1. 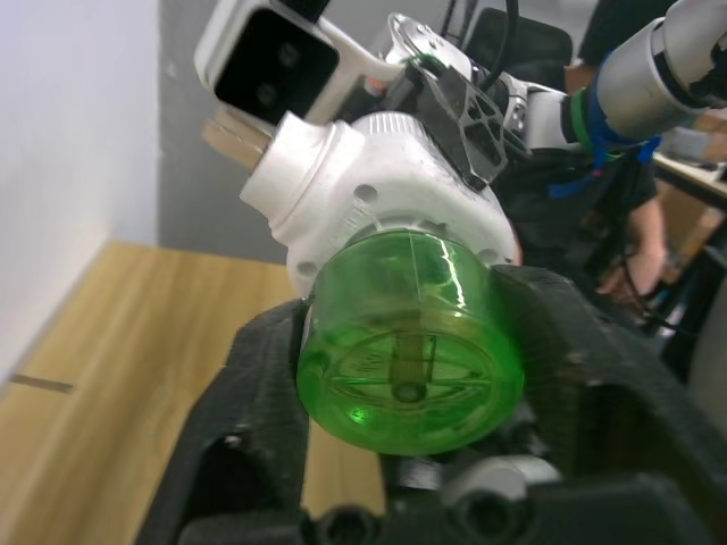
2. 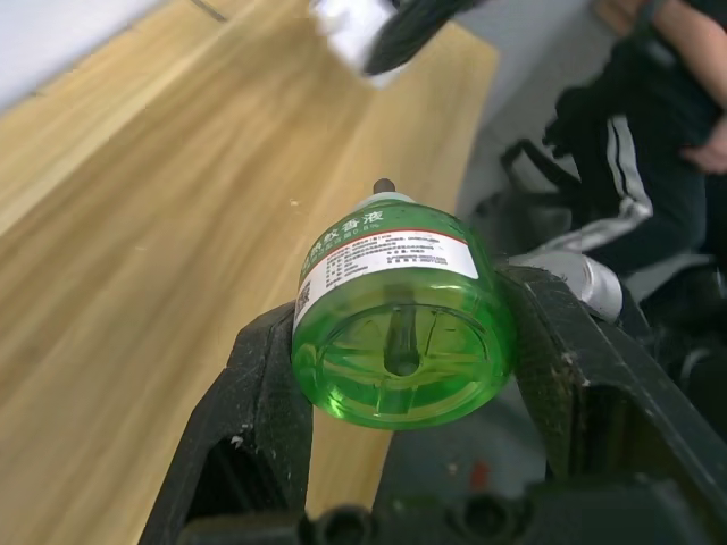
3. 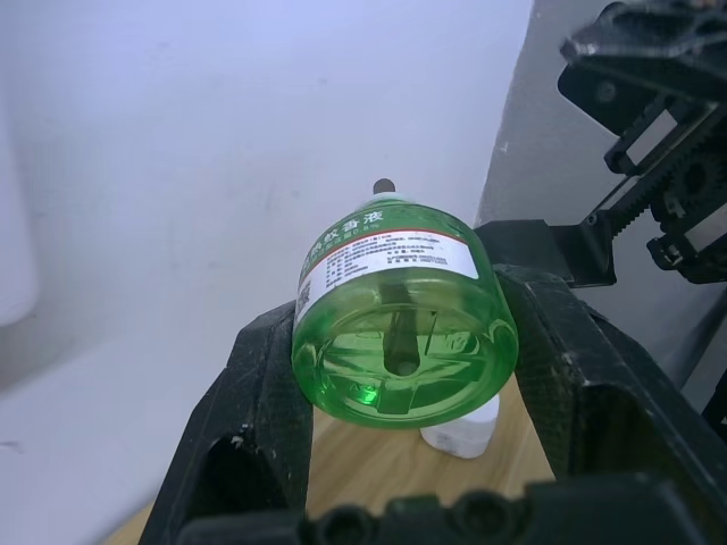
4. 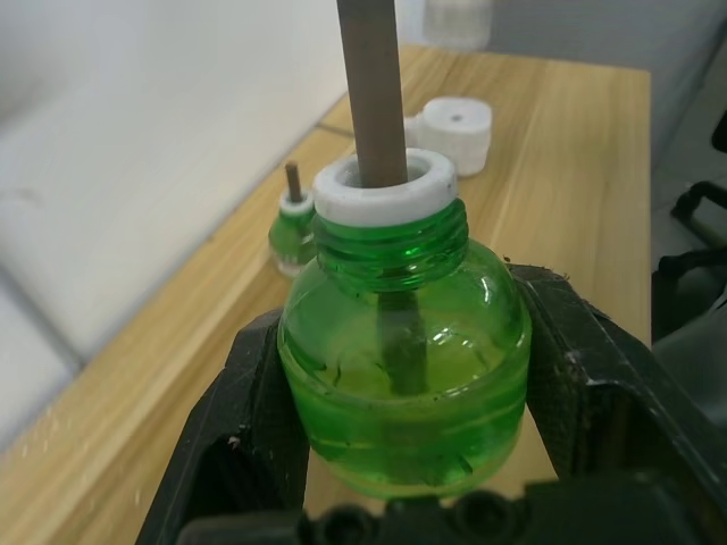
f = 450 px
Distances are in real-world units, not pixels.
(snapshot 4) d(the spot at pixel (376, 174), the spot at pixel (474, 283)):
2.4 centimeters.
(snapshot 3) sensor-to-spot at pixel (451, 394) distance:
9.2 centimeters.
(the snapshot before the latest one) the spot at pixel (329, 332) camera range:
7.9 centimeters.
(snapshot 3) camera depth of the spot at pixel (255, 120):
33.6 centimeters.
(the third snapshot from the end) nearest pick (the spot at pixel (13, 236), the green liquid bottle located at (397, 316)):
The green liquid bottle located at (397, 316).
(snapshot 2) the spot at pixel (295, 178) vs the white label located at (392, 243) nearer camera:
The white label located at (392, 243).
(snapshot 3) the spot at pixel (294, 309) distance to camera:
9.4 centimeters.
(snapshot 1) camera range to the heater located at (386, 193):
10.7 centimeters.
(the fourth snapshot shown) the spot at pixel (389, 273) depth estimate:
6.9 centimeters.
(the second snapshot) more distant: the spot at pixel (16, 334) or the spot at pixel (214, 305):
The spot at pixel (214, 305).
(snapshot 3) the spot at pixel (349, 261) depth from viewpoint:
8.4 centimeters.
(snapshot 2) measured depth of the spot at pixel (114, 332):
24.2 centimeters.
